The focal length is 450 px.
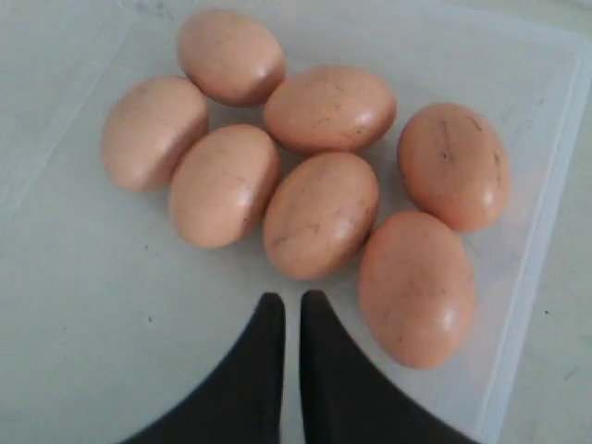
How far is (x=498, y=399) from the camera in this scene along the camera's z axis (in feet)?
0.596

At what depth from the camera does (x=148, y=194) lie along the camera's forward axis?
0.765 ft

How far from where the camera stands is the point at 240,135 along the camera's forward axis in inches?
7.45

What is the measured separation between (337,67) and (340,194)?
2.33 inches

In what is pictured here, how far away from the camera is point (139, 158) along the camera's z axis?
0.192 metres

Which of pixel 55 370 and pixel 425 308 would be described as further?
pixel 55 370

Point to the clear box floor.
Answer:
[112,306]

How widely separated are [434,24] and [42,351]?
25.7 centimetres

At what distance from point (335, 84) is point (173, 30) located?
4.94 inches

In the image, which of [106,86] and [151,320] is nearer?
[151,320]

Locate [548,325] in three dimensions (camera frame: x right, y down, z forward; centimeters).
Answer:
(10.4, 5.0, 18.9)

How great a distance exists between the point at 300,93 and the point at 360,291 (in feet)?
0.283

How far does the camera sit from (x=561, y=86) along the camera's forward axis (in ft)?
0.754

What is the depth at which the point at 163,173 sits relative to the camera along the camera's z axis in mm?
194

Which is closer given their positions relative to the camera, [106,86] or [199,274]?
[199,274]

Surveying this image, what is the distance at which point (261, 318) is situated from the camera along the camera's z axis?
3.99 inches

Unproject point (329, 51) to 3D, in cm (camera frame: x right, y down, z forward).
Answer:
(1.9, -8.4, 25.3)

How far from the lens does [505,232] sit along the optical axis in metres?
0.205
